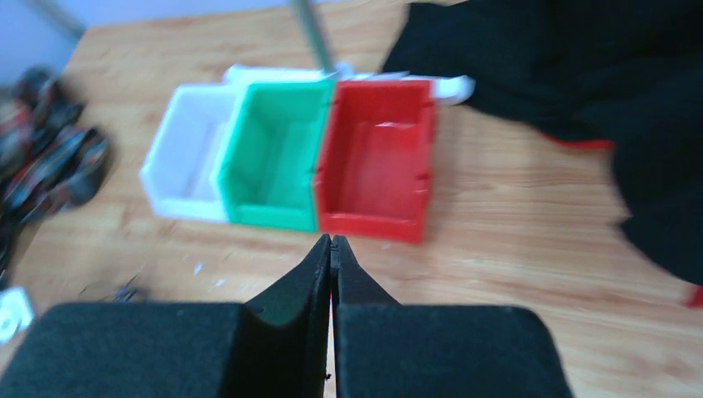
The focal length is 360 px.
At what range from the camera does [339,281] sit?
3.69 inches

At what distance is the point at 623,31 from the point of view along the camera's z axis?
11.41 inches

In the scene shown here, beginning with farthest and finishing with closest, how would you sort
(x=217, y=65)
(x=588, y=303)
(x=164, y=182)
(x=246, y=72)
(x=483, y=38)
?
(x=217, y=65)
(x=246, y=72)
(x=164, y=182)
(x=483, y=38)
(x=588, y=303)

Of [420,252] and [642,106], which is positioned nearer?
[642,106]

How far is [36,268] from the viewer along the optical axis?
1.798 ft

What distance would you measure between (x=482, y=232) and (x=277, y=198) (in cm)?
26.3

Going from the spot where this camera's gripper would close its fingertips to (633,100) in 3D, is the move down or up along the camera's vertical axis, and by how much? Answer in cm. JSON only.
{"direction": "up", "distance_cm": 8.2}

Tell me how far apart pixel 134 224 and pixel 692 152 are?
61.4 cm

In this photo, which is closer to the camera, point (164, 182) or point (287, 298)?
point (287, 298)

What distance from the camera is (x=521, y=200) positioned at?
40.3 centimetres

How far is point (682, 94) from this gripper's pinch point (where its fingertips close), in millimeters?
201

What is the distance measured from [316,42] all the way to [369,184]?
0.612 feet

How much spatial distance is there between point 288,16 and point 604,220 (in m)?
0.568

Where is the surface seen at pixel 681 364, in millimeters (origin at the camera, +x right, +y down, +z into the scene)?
(296, 149, 315)

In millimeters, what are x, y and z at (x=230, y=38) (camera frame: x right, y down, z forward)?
(-214, -286, 641)

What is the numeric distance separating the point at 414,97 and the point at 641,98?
0.756 feet

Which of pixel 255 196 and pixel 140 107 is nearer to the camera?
pixel 255 196

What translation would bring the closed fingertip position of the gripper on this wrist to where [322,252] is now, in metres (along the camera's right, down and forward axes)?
(-0.003, -0.001, -0.029)

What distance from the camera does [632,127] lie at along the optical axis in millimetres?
219

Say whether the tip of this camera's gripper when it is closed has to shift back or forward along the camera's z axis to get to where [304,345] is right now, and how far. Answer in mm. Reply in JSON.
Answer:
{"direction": "back", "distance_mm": 92}

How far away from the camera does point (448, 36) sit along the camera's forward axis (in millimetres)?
459

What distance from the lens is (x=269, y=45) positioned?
608mm

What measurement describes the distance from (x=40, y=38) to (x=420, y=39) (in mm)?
784

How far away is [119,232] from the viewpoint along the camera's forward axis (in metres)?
0.533

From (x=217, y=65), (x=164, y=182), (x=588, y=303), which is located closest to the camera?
(x=588, y=303)

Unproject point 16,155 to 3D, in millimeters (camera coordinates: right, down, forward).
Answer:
(-493, -62, 524)

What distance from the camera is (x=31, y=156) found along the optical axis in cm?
54.6
